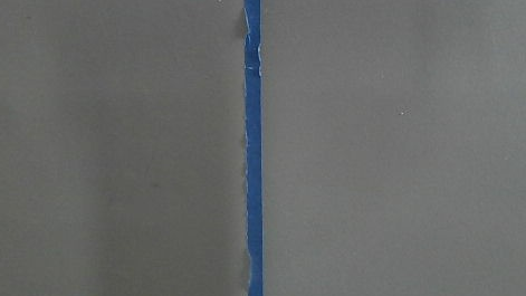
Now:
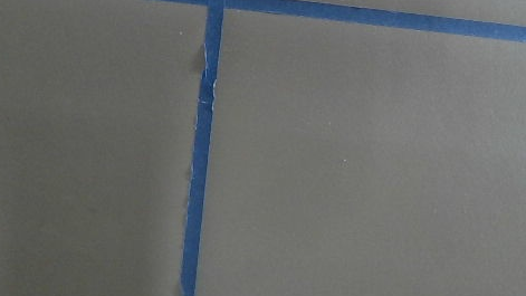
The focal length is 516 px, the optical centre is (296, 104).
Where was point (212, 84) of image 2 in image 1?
[257, 48]
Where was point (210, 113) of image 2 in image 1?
[258, 78]
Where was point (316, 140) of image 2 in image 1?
[370, 95]
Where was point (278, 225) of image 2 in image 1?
[339, 185]
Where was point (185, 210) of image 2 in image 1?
[245, 178]
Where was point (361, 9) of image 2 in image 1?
out of view
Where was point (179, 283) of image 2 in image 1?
[246, 249]
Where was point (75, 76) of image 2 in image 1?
[123, 56]
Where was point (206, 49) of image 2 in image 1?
[246, 14]
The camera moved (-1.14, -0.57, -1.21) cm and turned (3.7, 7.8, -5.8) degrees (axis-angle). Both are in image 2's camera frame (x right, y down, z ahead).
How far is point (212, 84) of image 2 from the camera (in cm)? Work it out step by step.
Match in image 1: (257, 48)
Lens distortion: small
Corrected for the turn = (257, 48) rotated by (-3.7, -7.8, 5.8) degrees = (190, 73)
Disparity in x = 190 − 212 = -22 px
Pixels from centre = 190 − 296 = -106 px
Depth = (focal length × move right − pixels from centre × move ahead) / disparity = (516 × (-1.14) − (-106) × (-1.21)) / (-22) = (-588.24 − 128.26) / (-22) = -716.5 / (-22) = 32.6 cm
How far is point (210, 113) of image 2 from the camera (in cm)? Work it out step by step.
Match in image 1: (258, 78)
Lens distortion: small
Corrected for the turn = (258, 78) rotated by (-3.7, -7.8, 5.8) degrees = (188, 104)
Disparity in x = 188 − 210 = -22 px
Pixels from centre = 188 − 296 = -108 px
Depth = (focal length × move right − pixels from centre × move ahead) / disparity = (516 × (-1.14) − (-108) × (-1.21)) / (-22) = (-588.24 − 130.68) / (-22) = -718.92 / (-22) = 32.7 cm
